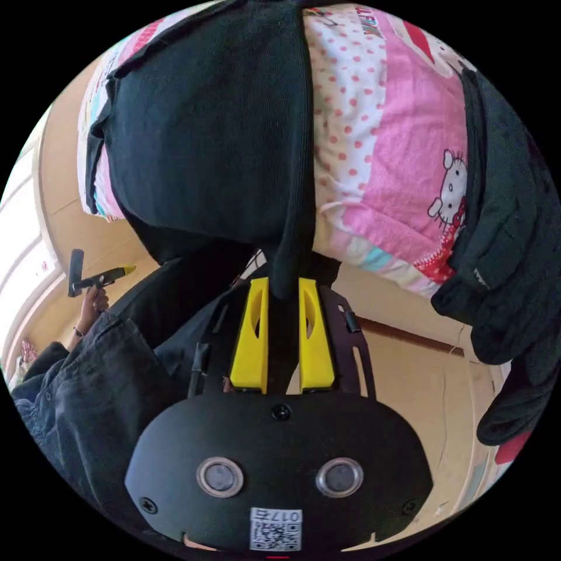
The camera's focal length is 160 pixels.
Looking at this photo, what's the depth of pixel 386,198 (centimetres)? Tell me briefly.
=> Seen from the camera, pixel 386,198 lies at a depth of 11.2 cm.
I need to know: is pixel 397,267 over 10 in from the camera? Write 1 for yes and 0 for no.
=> 0
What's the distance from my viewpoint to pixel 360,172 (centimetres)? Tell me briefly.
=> From where the picture was taken, pixel 360,172 is about 11.0 cm away.
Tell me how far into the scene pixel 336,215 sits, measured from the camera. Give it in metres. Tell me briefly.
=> Seen from the camera, pixel 336,215 lies at a depth of 0.140 m.
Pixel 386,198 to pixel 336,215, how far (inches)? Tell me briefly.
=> Measured point to point, pixel 386,198 and pixel 336,215 are 1.9 in apart.
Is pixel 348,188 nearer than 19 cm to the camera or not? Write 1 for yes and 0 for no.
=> 1
